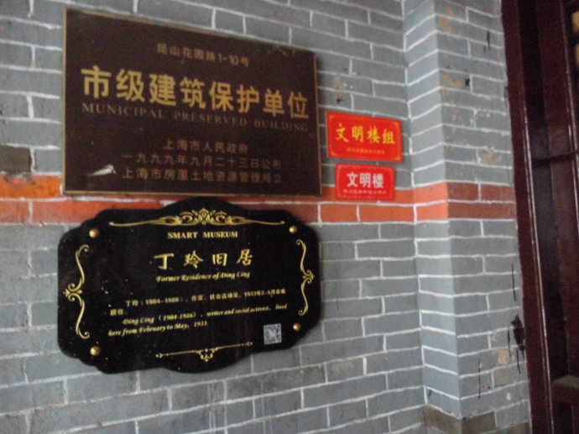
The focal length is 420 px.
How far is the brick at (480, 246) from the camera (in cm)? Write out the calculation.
Edge pixels: (450, 246), (517, 249)
True span: about 19.7 cm
Span in the image = sqrt((517 - 450)^2 + (249 - 246)^2) = 67 px
Depth = focal length * true span / span in the image = 420 * 19.7 / 67 = 123.5 cm
